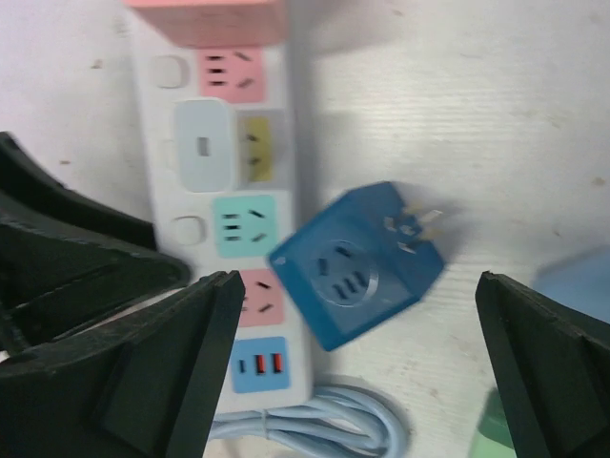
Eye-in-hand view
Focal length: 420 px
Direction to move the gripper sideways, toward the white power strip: left.
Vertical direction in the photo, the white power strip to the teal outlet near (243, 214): down.
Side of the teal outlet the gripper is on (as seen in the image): right
